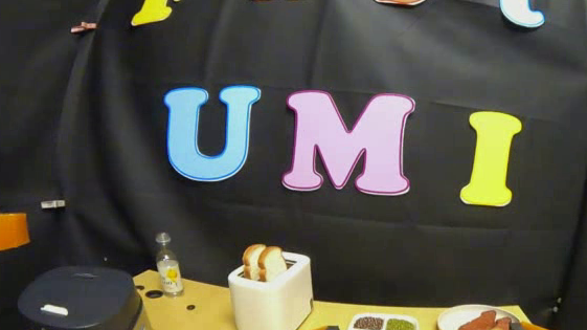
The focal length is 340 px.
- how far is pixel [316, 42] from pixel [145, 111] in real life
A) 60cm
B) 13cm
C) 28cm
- A) 60cm
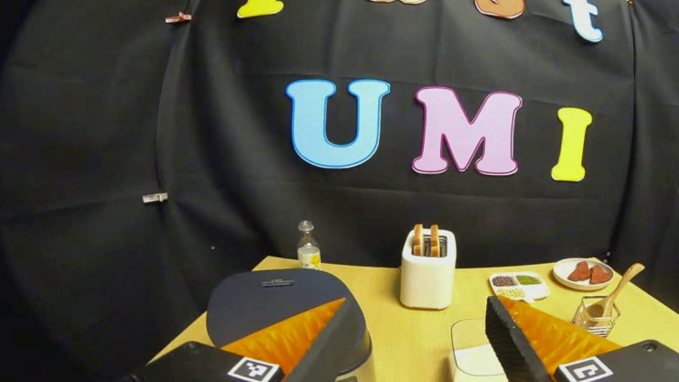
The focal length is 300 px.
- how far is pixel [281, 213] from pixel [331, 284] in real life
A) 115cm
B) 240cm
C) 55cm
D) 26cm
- C) 55cm
